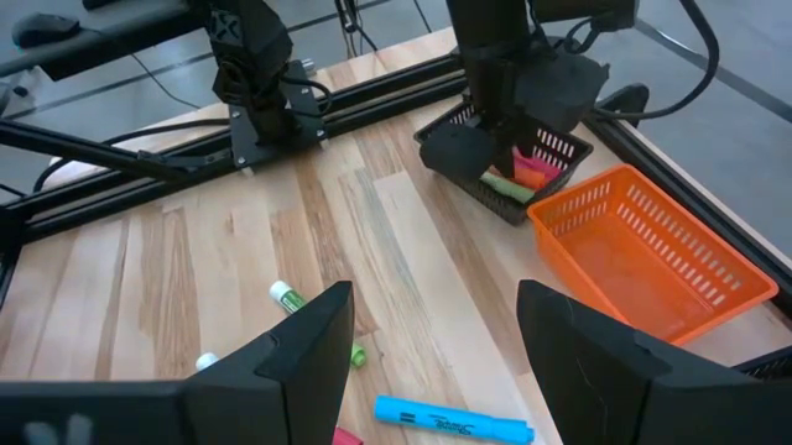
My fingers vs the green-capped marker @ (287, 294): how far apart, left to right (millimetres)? Close to 117 millimetres left.
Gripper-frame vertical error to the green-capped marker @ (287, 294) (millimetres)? You'd move 145 millimetres down.
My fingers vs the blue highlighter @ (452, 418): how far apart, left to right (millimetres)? Close to 31 millimetres right.
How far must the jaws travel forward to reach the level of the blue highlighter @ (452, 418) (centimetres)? Approx. 13.6 centimetres.
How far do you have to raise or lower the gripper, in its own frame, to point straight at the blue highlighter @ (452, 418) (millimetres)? Go 188 millimetres down.
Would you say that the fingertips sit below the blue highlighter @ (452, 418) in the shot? No.
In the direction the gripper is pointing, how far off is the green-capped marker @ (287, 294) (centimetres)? 24.5 centimetres forward.
